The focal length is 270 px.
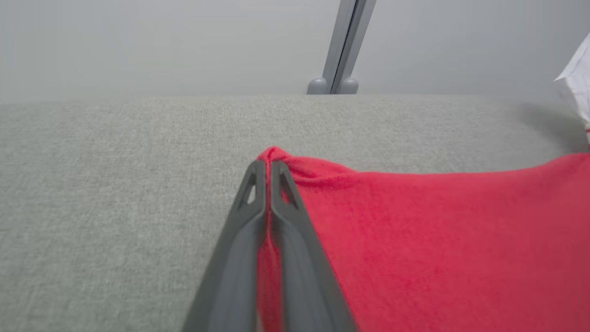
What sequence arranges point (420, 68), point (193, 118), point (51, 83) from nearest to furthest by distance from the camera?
point (193, 118) → point (51, 83) → point (420, 68)

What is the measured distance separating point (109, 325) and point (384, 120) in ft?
0.752

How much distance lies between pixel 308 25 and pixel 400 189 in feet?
1.308

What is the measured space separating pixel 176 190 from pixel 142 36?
1.294ft

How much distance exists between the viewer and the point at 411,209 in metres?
0.154

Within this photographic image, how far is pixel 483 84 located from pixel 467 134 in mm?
526

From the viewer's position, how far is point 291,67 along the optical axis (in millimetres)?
509

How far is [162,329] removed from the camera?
0.100 meters

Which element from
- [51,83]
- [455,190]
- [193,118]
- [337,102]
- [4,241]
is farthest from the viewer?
[51,83]

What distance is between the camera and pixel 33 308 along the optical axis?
3.81 inches

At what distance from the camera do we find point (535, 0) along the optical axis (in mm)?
509

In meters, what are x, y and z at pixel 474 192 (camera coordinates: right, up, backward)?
(0.111, -0.016, -0.171)

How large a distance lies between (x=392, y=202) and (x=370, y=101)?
0.147 meters

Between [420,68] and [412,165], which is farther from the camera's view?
[420,68]

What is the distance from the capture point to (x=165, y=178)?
15.4 cm

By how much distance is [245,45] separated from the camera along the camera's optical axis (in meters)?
0.460

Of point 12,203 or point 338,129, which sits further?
point 338,129

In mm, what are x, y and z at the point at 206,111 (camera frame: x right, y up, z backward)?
(-76, 47, -222)

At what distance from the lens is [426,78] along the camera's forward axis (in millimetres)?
598

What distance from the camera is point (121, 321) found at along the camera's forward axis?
0.100m

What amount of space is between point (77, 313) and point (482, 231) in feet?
0.643

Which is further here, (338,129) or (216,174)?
(338,129)

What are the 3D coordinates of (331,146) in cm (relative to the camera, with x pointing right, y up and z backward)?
(2.7, 1.5, -19.7)
